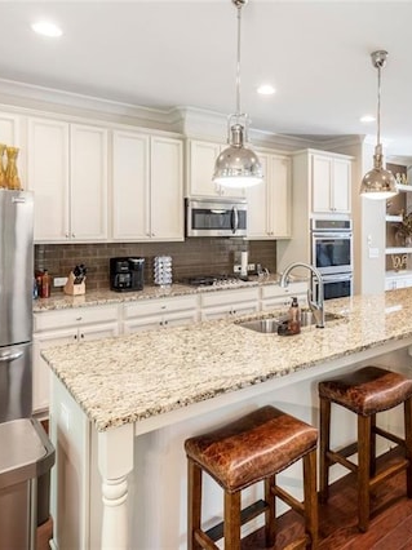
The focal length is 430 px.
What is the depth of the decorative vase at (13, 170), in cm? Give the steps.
Endpoints: (11, 146), (13, 189)
Physical size ≈ 31.2 cm
Apparent size = sqrt((13 - 11)^2 + (189 - 146)^2) = 43 px
Distance = focal length * physical size / apparent size = 430 * 31.2 / 43 = 312.0 cm
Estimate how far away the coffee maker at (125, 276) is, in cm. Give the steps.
Endpoints: (109, 274), (144, 274)
Physical size ≈ 30.8 cm
Apparent size = 144 - 109 = 35 px
Distance = focal length * physical size / apparent size = 430 * 30.8 / 35 = 378.4 cm
